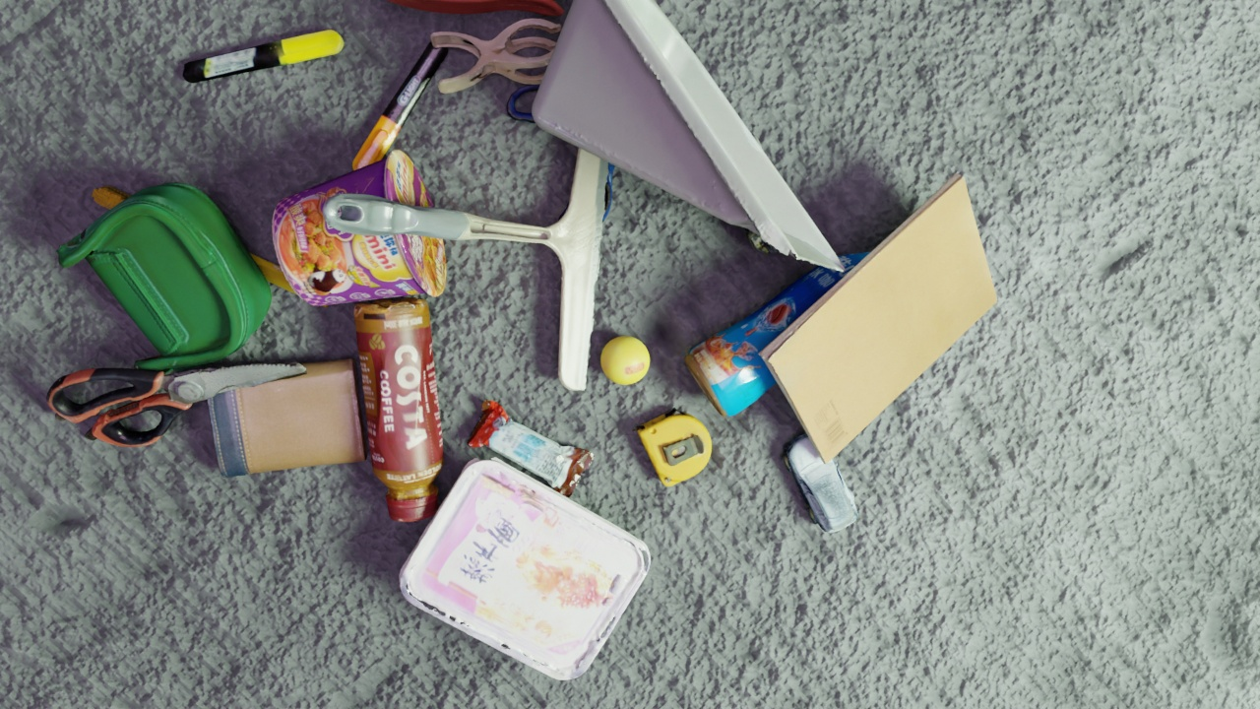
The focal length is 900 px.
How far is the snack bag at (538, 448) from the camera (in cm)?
75.1
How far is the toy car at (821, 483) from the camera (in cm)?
78.0
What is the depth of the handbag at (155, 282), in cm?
67.2
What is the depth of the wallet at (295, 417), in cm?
72.4
